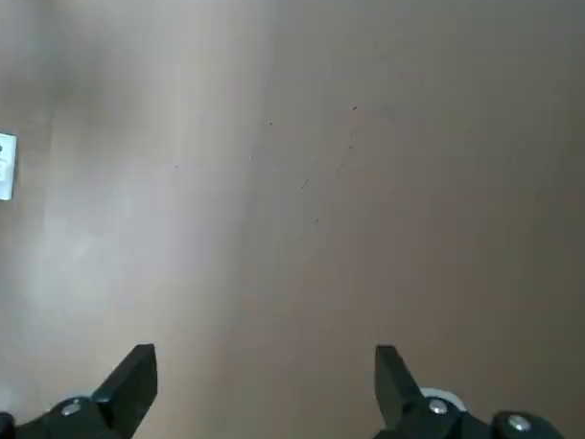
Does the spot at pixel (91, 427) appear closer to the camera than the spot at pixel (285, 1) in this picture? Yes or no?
Yes
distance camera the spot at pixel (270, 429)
Around 60.3 cm.
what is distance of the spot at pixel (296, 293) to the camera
57.2 cm or so.
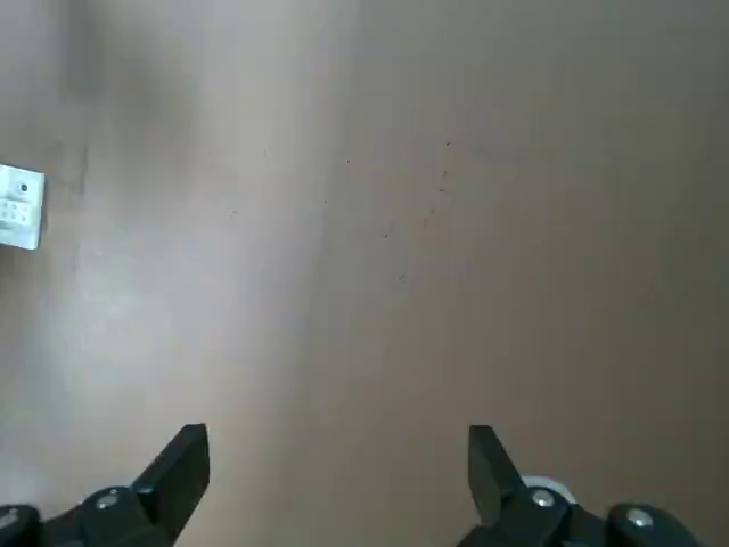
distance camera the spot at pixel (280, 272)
Around 56.1 cm.
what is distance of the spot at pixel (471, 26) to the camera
51.2 cm or so.
